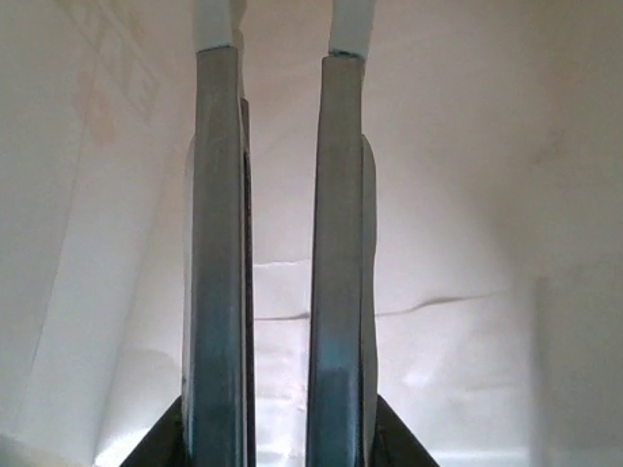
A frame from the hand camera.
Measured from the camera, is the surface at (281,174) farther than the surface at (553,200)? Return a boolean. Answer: True
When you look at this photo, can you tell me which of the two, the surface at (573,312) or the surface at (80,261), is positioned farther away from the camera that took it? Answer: The surface at (80,261).
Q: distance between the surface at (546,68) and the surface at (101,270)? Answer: 0.237 m.
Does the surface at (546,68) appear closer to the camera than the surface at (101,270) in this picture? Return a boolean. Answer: True
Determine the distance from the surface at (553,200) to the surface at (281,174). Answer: 0.124 m.
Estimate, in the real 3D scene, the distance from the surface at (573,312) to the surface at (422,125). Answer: 0.099 m.
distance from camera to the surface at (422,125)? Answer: 0.241 m.
